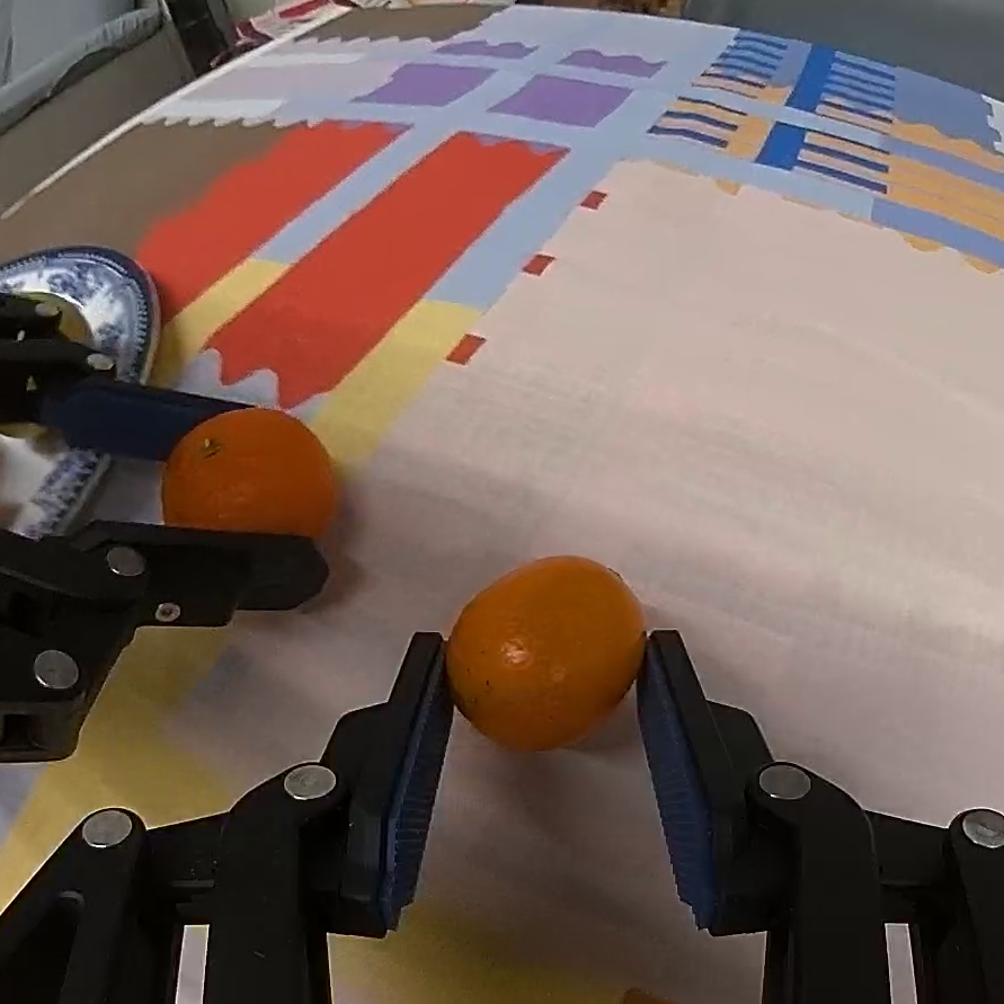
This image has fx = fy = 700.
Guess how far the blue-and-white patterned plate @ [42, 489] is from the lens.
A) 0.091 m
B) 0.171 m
B) 0.171 m
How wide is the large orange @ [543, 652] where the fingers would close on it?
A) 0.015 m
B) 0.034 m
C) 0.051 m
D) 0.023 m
B) 0.034 m
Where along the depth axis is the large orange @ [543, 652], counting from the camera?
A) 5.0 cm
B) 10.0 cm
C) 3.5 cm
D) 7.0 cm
B) 10.0 cm
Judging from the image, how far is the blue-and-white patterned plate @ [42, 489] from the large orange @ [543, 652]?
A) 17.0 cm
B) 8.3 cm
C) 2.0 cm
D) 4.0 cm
A) 17.0 cm
